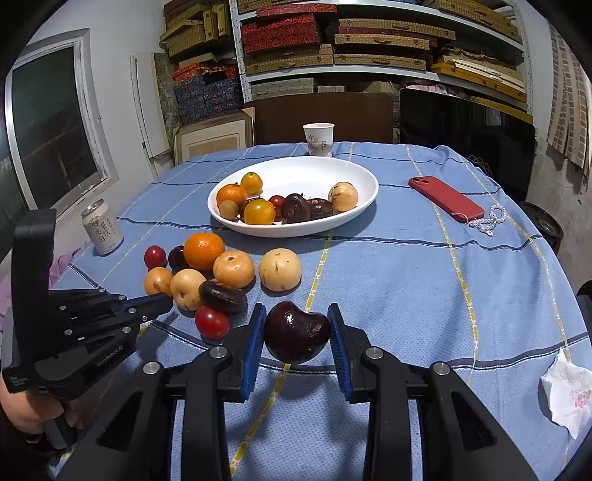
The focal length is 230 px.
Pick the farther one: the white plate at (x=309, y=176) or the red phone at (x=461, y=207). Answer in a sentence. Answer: When the white plate at (x=309, y=176) and the red phone at (x=461, y=207) are compared by camera distance, the farther is the white plate.
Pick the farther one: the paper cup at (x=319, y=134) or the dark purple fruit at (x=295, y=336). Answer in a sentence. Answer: When the paper cup at (x=319, y=134) and the dark purple fruit at (x=295, y=336) are compared by camera distance, the farther is the paper cup.
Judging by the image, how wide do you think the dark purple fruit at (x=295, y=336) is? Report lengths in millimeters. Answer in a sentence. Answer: To fit around the dark purple fruit at (x=295, y=336), the fingers should spread 30mm.
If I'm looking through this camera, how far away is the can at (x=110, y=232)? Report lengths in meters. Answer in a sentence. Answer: From the lens, the can at (x=110, y=232) is about 0.302m away.
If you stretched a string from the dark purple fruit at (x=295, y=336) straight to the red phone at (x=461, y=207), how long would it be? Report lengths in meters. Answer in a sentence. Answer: A string stretched from the dark purple fruit at (x=295, y=336) to the red phone at (x=461, y=207) would measure 0.341m.
